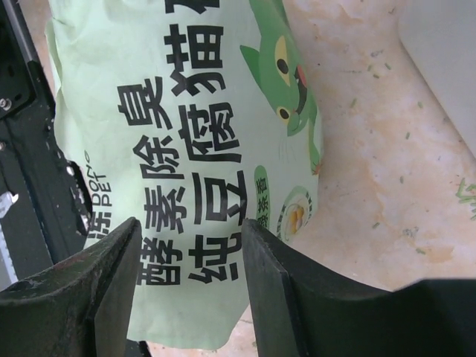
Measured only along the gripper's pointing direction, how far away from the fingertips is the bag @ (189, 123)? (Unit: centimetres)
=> 2.2cm
